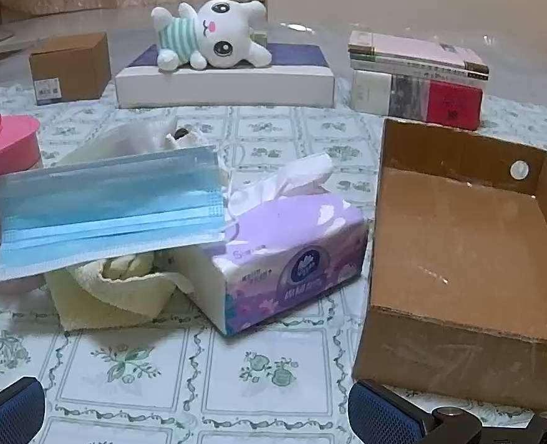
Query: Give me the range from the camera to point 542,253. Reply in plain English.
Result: The distance between the lens and point 542,253 is 425mm.
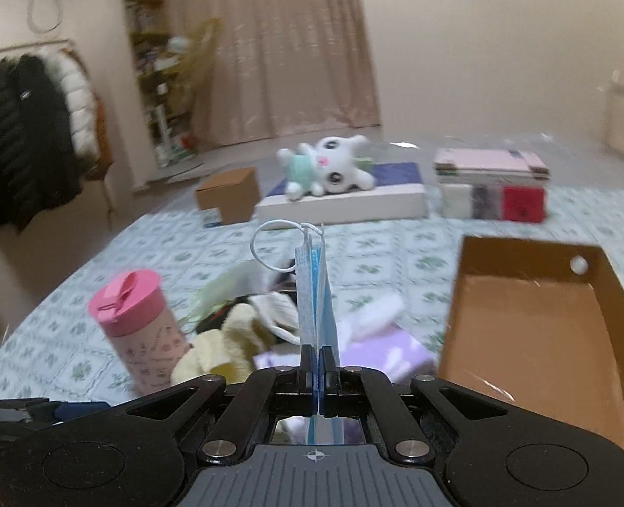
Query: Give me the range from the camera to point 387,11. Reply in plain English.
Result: The distance between the lens and point 387,11 is 1103mm.
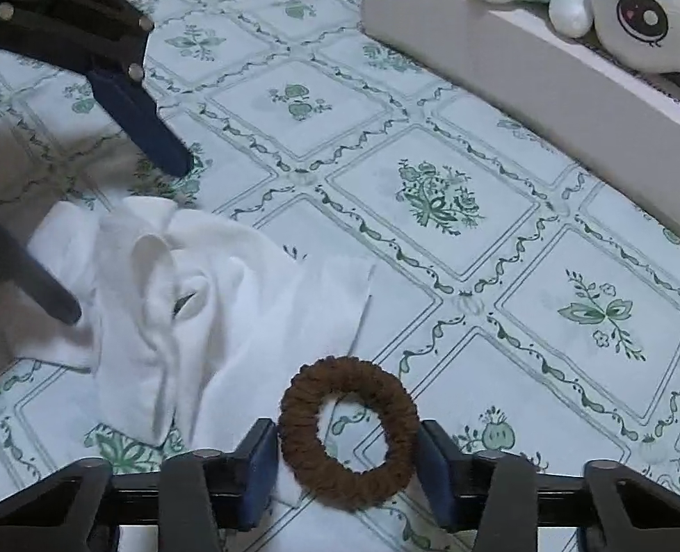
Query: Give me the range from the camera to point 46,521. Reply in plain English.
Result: The distance between the lens and point 46,521 is 68mm.
